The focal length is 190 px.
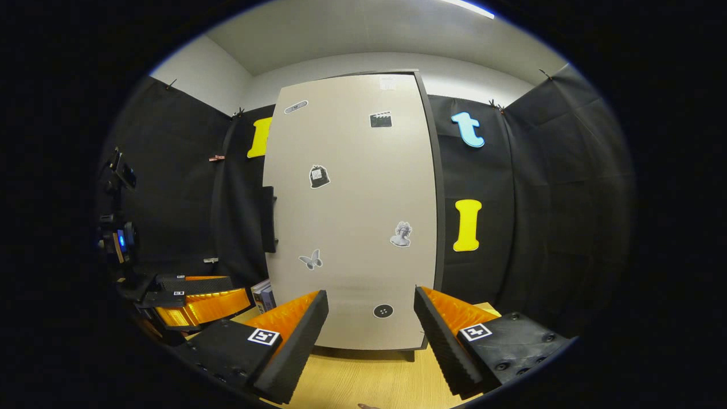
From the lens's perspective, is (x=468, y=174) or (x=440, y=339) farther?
(x=468, y=174)

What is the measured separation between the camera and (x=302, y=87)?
1.150ft

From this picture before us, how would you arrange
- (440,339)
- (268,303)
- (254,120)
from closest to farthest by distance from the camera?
(440,339) → (268,303) → (254,120)

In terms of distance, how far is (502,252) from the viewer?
29.72 inches

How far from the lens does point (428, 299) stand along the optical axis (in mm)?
111

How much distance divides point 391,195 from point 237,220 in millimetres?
944

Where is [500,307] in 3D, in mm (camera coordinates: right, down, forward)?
(801, 677, 689)

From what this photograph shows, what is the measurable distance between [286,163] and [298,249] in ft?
0.615

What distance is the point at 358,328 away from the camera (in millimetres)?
290

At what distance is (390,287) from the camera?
29.3 centimetres

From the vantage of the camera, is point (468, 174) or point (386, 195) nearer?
point (386, 195)

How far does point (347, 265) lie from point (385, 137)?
267mm

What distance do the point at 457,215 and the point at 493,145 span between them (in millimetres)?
518

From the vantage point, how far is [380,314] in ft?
0.948

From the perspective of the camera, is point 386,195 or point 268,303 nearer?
point 386,195

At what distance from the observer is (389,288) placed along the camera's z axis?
29.3cm

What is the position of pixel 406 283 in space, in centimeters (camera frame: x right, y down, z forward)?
(7.5, 15.7, 29.0)

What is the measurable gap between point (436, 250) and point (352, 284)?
0.527 feet

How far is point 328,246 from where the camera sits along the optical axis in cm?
31.0

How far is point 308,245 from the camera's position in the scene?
314mm

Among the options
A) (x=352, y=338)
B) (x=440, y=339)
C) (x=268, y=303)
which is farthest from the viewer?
(x=268, y=303)

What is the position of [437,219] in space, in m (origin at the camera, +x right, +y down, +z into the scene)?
(0.125, 0.029, 0.293)

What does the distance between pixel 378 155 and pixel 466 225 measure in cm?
70.8
